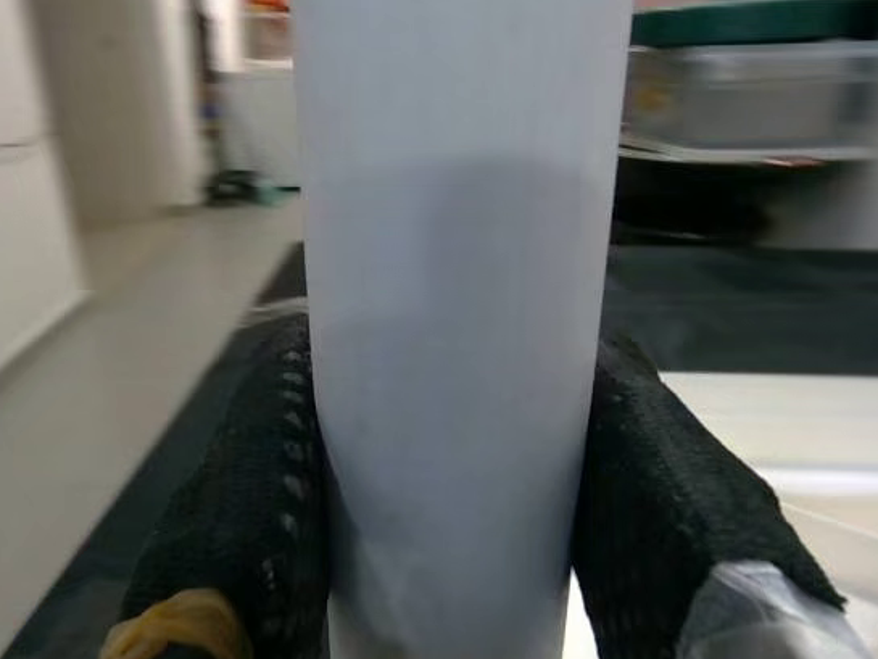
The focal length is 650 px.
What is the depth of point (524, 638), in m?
0.076
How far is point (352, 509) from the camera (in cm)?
7.1
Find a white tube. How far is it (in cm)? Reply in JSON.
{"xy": [461, 53], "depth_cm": 5.6}
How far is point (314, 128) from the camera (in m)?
0.063
